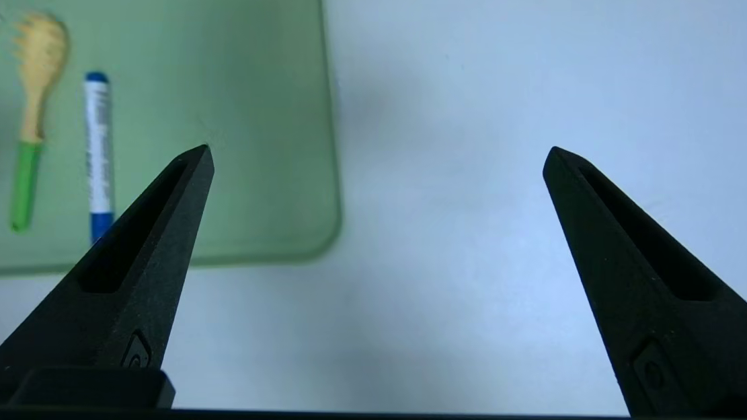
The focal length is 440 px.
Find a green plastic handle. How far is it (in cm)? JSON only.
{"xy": [29, 149], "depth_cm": 36.5}
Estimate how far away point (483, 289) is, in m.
0.308
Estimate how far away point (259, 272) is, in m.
0.338
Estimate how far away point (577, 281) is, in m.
0.296
